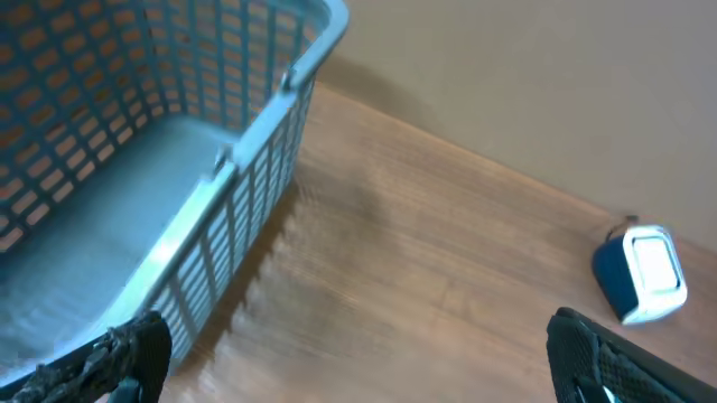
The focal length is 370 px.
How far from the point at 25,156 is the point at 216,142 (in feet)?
0.748

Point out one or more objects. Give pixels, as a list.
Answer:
- basket (257, 168)

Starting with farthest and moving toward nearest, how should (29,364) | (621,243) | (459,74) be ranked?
(459,74) → (621,243) → (29,364)

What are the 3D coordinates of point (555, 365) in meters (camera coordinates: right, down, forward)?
(0.048, 0.040, 0.089)

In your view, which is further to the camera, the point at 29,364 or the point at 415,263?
the point at 415,263

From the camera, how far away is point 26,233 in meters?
0.421

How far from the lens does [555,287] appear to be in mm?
556

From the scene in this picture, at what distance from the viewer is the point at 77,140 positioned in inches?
17.68

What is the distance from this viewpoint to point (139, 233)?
0.463 m

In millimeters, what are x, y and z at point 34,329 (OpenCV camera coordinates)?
(-347, 136, 384)

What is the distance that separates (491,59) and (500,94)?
0.206 ft

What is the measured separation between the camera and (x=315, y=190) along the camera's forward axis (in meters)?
0.574

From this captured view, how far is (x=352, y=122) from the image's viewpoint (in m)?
0.681

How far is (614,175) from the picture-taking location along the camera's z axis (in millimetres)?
623

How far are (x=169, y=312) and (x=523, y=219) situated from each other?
55.4 centimetres

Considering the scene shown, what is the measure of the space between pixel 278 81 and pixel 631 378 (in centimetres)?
47.0

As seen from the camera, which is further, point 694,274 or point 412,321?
point 694,274

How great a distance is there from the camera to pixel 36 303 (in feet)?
1.302
